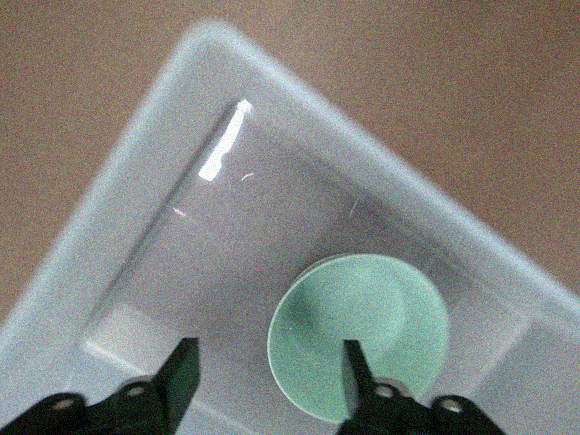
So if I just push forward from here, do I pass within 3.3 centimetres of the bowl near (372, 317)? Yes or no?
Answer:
No
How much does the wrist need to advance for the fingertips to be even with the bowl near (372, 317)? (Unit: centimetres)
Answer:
10.9 centimetres
